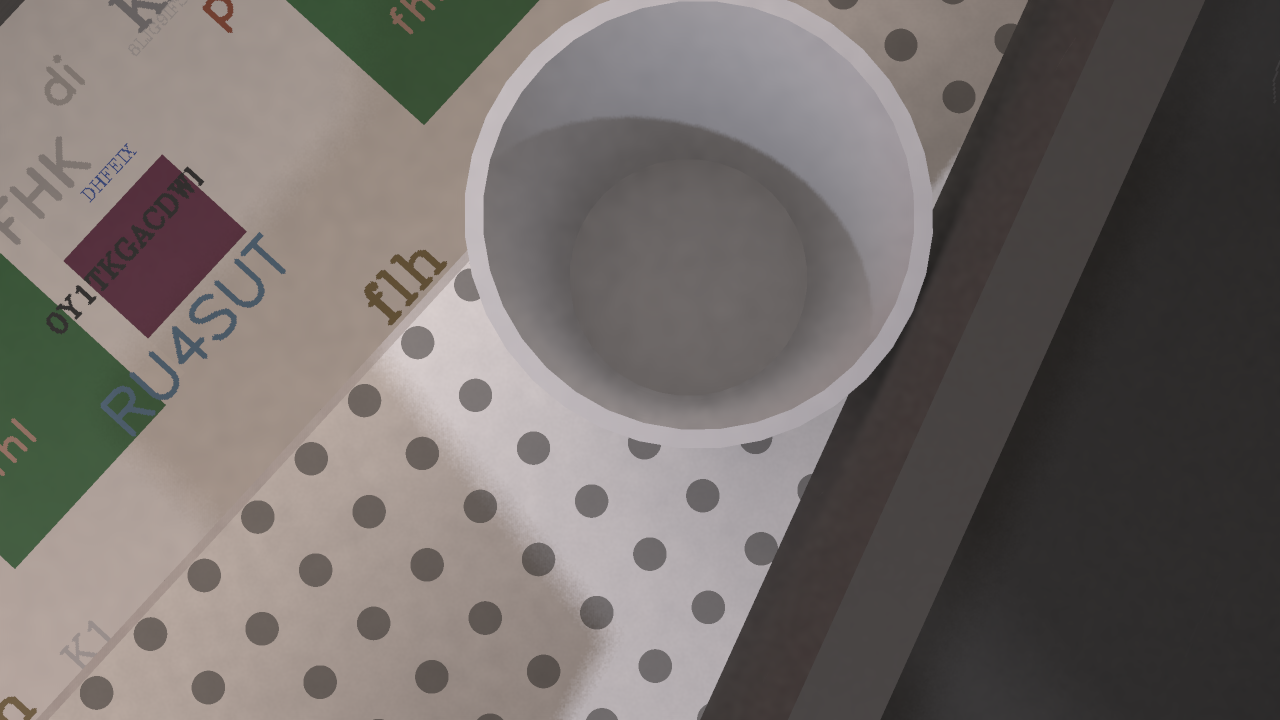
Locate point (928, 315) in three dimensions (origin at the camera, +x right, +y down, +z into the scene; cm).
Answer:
(4.2, -0.7, 41.2)

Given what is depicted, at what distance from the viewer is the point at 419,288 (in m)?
1.190

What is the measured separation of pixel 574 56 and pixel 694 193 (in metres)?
0.095

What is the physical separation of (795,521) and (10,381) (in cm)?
72.2

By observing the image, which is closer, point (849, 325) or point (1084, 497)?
point (849, 325)

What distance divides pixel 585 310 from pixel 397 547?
5.9 cm

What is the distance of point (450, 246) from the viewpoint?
3.909 ft

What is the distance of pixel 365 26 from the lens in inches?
47.17

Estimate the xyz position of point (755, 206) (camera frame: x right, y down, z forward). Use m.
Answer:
(0.023, -0.030, 0.549)

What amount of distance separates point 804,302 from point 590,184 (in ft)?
0.161

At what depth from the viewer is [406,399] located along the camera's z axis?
0.551 m

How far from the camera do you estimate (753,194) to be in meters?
0.549

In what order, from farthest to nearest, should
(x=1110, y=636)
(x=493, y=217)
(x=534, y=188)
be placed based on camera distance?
(x=1110, y=636) → (x=534, y=188) → (x=493, y=217)

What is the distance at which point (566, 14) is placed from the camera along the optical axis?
1.198m

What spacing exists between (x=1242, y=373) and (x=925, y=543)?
0.235 metres

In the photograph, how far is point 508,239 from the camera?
473 millimetres

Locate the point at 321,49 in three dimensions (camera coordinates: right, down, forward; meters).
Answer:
(-0.136, -0.133, 1.197)

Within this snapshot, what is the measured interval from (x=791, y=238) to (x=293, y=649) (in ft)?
0.414

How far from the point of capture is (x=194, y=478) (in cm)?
118.4

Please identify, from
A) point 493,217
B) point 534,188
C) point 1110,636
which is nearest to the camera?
point 493,217

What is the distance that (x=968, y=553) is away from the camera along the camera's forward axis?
0.545 m
